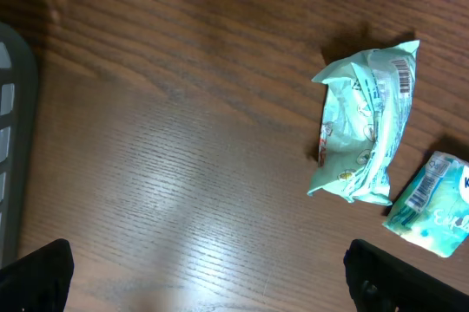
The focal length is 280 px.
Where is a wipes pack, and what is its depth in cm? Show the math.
Position in the image: (366, 122)
Endpoints: (351, 202), (367, 50)
Span in pixels = sqrt((367 - 351)^2 + (202 - 50)^2) = 153 px
Physical span: about 11.3 cm
Depth = focal length * physical span / span in pixels = 280 * 11.3 / 153 = 20.7 cm
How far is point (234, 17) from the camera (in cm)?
21.3
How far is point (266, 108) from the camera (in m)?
0.231
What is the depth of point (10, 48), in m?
0.191
